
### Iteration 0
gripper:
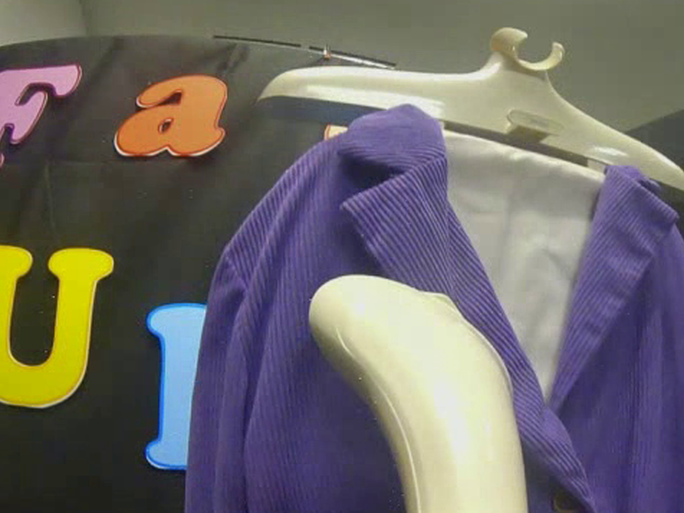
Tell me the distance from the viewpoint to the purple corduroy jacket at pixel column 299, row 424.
Estimated at 219 mm.

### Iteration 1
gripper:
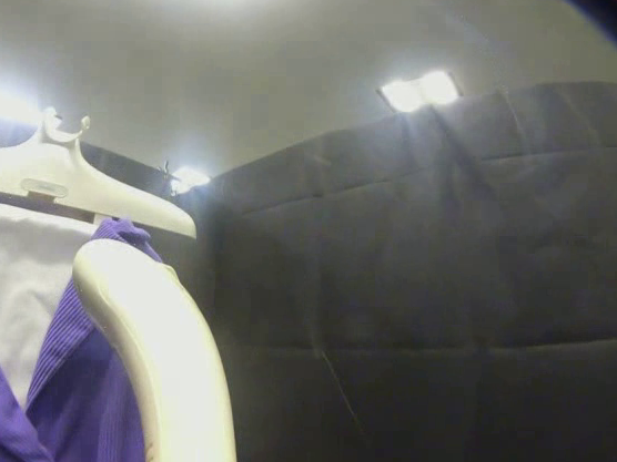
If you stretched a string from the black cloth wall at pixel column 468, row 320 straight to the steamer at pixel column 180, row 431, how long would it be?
Around 592 mm.
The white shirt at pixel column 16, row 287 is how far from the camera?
Estimated at 225 mm.
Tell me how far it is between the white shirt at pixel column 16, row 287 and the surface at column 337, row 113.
Straight line: 2838 mm.
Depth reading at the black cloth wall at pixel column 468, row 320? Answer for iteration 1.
Roughly 578 mm from the viewpoint.
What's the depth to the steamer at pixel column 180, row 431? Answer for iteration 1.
Maybe 91 mm.
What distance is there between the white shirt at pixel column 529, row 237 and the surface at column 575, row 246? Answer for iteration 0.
About 36 mm.
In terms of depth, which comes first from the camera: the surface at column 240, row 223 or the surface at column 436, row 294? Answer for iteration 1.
The closer one is the surface at column 436, row 294.
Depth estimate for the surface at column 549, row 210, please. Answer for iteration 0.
Around 306 mm.
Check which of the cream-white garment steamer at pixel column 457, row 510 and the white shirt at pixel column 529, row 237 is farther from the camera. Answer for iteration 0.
It's the white shirt.
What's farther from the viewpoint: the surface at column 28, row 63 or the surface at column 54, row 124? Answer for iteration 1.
The surface at column 28, row 63 is the more distant one.
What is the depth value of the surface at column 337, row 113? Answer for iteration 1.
Close to 2780 mm.
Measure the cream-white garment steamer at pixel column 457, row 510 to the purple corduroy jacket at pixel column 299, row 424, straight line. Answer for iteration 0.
Somewhere around 136 mm.
